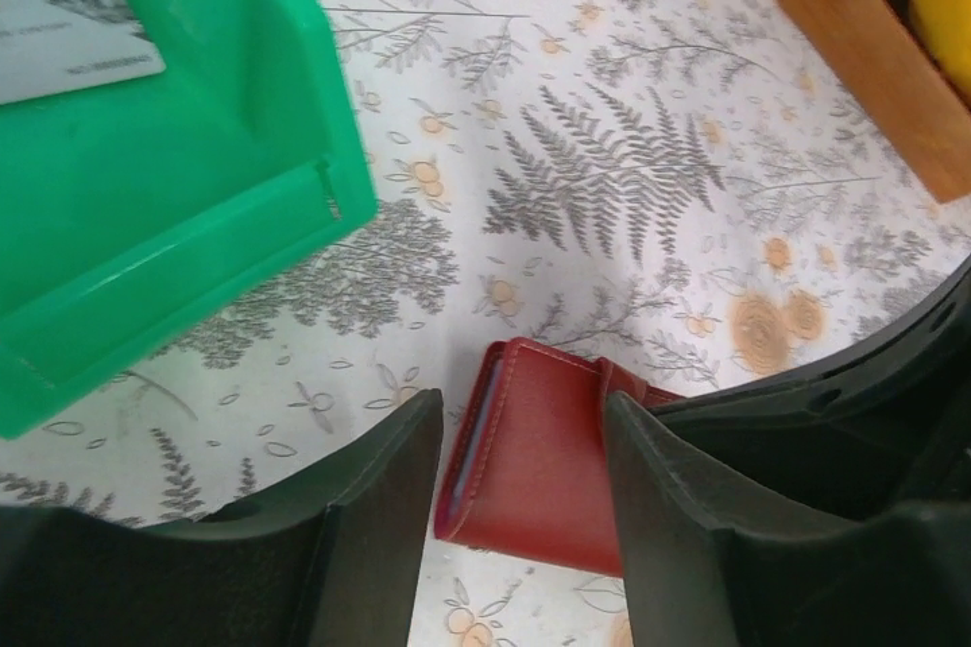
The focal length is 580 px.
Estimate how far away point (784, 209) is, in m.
0.351
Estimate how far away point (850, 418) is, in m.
0.138
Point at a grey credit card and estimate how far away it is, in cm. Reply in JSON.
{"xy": [43, 47], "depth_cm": 18.7}
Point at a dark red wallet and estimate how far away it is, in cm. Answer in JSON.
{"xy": [523, 506], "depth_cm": 19.3}
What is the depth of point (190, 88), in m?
0.206
